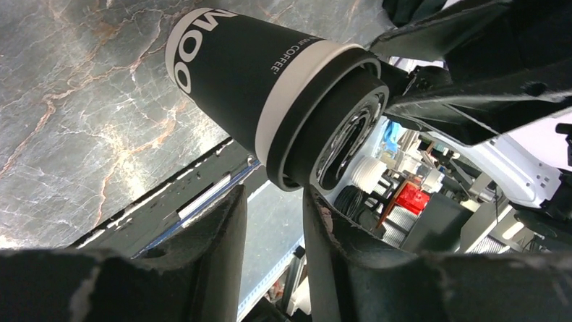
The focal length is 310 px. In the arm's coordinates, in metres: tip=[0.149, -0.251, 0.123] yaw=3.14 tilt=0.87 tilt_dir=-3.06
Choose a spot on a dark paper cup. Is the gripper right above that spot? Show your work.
Dark paper cup: at (258, 71)
Spot straight below the gripper: (135, 93)
Gap right in the picture: about 0.028 m
Gap up in the picture: about 0.036 m
Picture right, in the arm's axes = (cos(yaw), sin(yaw)) = (cos(3.14), sin(3.14)) = (-1.000, 0.002)
Picture up, in the arm's axes = (-sin(yaw), cos(yaw)) = (-0.002, -1.000)
Move = gap right * picture right + gap up * picture up = 0.028 * (-1.000, 0.002) + 0.036 * (-0.002, -1.000) = (-0.028, -0.036) m
New position = tip + move = (0.149, -0.251) + (-0.028, -0.036) = (0.121, -0.287) m
Length of the move = sqrt((-0.028)^2 + (-0.036)^2) = 0.046 m
Lined up (within 0.02 m)? 0.046 >= 0.02, so no
